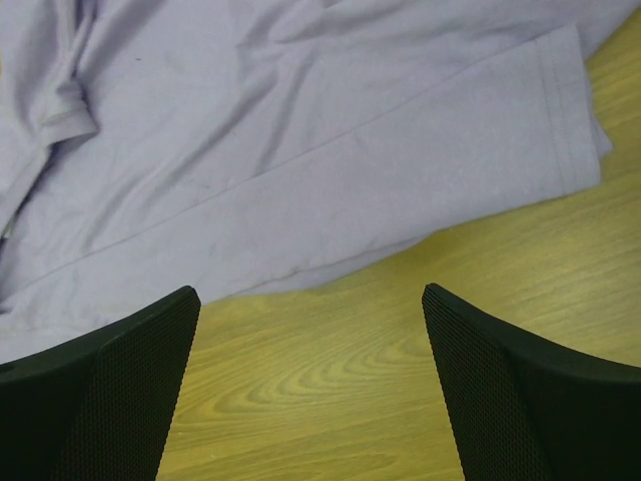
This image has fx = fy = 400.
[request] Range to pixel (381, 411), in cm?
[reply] 29.2 centimetres from the camera.
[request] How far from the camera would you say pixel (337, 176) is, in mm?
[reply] The camera is 283 millimetres from pixel (337, 176).
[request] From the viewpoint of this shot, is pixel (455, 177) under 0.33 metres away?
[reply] yep
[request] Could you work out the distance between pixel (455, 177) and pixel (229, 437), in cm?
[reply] I get 27.7 centimetres.
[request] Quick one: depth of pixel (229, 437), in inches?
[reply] Pixel (229, 437) sits about 13.2 inches away.
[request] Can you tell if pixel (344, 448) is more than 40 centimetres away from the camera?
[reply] nope
